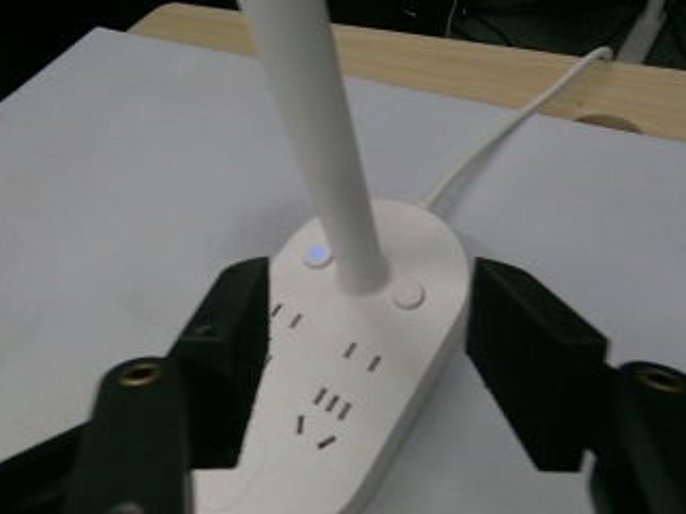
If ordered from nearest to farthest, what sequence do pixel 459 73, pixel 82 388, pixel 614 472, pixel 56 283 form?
pixel 614 472, pixel 82 388, pixel 56 283, pixel 459 73

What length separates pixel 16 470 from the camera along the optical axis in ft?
0.20

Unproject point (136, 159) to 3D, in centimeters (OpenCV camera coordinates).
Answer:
(-17.0, -8.0, 37.5)

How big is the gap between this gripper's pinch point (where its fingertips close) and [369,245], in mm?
88

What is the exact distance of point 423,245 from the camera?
9.24 inches

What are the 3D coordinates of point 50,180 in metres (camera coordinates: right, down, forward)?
(-0.250, -0.065, 0.385)

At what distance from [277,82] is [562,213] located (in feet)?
0.63

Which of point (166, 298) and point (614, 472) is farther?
point (166, 298)

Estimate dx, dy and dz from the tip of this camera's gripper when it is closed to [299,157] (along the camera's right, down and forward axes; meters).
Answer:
(-0.019, -0.041, 0.047)

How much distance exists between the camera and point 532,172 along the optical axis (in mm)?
283

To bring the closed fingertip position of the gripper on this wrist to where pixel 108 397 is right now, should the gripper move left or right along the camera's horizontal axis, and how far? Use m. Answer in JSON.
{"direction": "left", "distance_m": 0.036}

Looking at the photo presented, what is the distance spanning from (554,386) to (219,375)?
0.05m

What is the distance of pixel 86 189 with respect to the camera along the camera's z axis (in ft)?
1.21

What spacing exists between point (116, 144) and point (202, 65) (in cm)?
11.4

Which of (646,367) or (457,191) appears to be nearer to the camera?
(646,367)

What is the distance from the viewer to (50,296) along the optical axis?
0.31 meters

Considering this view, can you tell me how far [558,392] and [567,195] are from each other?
224 mm

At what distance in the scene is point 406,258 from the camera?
232 mm

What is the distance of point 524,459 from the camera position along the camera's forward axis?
0.649 feet

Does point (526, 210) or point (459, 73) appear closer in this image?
point (526, 210)

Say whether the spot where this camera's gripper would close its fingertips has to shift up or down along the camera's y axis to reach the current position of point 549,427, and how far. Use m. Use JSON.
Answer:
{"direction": "down", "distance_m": 0.021}

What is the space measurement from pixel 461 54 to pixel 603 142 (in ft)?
0.52

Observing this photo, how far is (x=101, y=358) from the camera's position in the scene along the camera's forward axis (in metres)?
0.27

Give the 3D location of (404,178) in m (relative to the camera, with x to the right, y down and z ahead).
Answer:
(0.039, -0.050, 0.303)

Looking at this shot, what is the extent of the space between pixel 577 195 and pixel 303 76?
0.650 feet

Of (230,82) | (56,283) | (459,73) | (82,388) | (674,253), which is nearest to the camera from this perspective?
(674,253)

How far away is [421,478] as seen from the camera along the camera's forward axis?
0.659 ft
